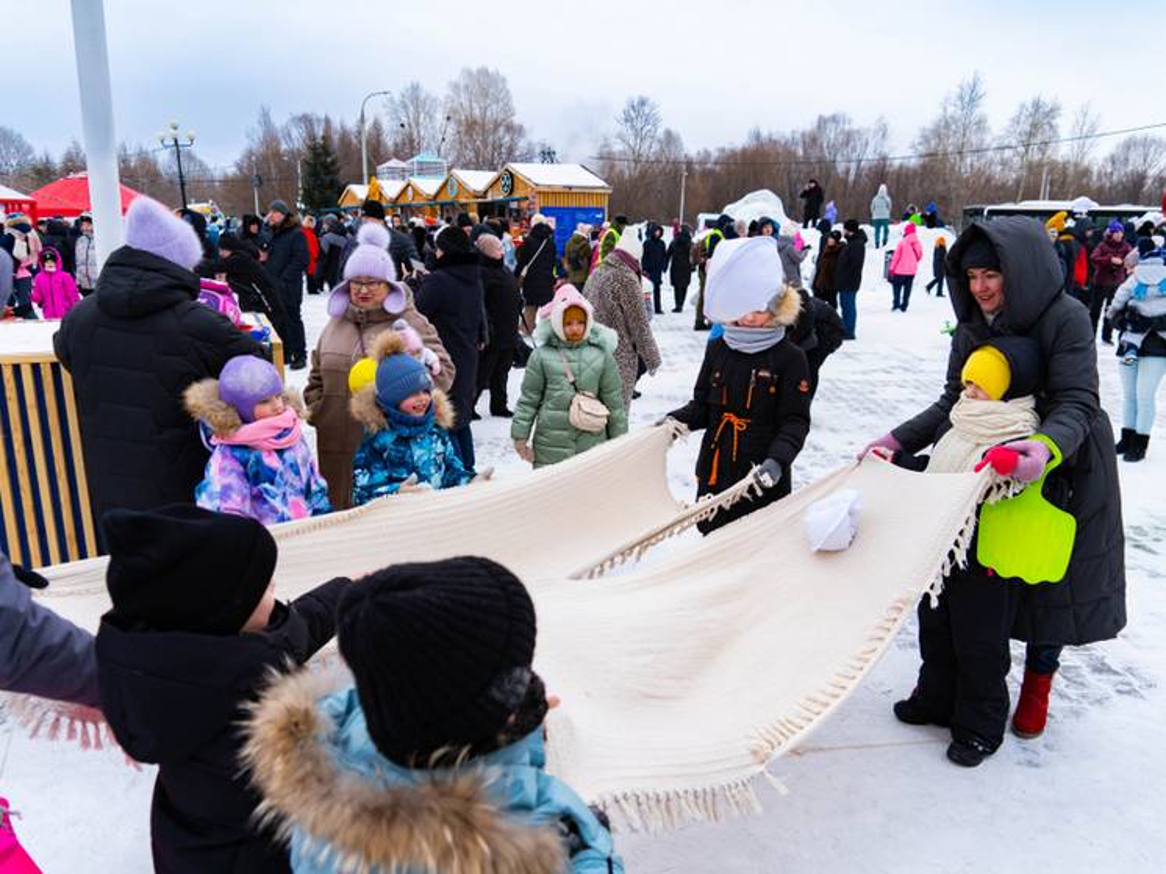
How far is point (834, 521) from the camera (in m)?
2.688
